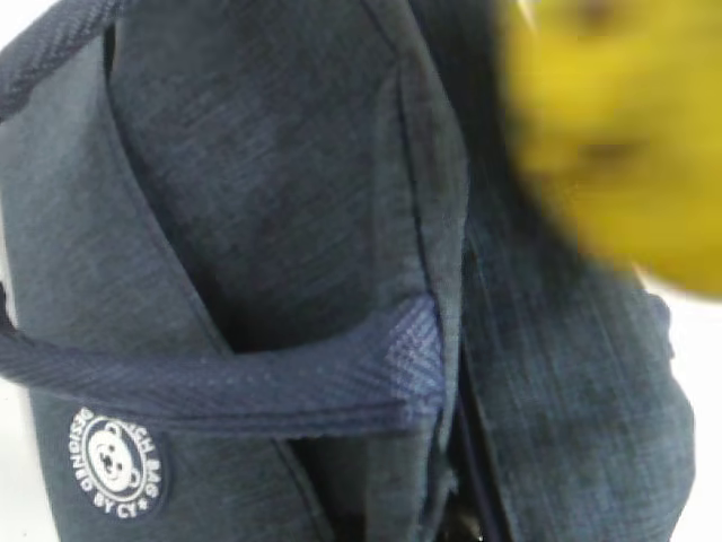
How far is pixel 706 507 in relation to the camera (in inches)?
16.26

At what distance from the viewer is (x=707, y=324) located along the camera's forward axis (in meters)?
0.501

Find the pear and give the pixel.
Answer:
[621,147]

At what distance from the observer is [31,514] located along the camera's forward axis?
21.3cm

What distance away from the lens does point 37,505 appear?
0.708 ft

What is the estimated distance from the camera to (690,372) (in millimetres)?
463

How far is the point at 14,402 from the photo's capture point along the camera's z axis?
22.4cm
